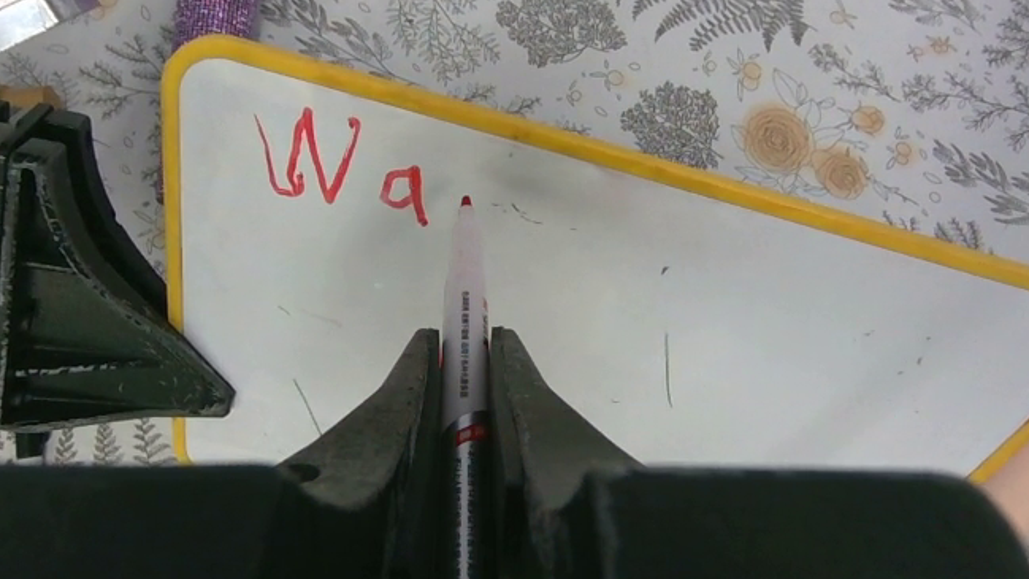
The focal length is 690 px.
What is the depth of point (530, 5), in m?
0.396
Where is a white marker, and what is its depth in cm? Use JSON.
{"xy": [465, 570], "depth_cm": 9.0}
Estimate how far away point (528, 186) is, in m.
0.207
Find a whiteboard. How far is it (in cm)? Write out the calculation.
Location: (758, 332)
Edge pixels: (170, 249), (1023, 266)
Size in the image = √((1023 − 170)² + (266 − 249)²) = 853 px
True size ≈ 27.2 cm
Distance = focal length × true size ÷ size in the image = 690 × 27.2 ÷ 853 = 22.0 cm
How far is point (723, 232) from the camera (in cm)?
20.6
